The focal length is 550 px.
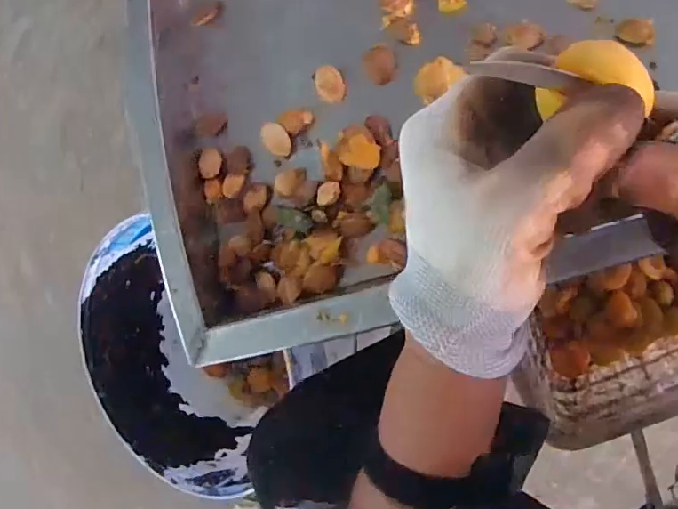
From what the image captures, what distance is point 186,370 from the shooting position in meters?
0.750

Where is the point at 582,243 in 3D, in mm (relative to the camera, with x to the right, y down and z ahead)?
(144, -5, 301)

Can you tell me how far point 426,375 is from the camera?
24.2cm

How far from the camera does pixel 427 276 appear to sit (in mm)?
201

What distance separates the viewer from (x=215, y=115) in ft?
1.397

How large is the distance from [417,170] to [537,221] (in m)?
0.055

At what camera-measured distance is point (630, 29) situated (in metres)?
0.285

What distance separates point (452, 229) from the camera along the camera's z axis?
0.190 meters

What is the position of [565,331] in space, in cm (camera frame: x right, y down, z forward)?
(28.3, 10.1, 64.4)

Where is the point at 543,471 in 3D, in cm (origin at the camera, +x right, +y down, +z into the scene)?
(31.4, 36.9, 81.1)

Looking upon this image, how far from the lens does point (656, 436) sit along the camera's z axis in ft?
2.131

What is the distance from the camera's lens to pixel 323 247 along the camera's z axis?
15.04 inches

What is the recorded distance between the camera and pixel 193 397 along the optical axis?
0.731 meters
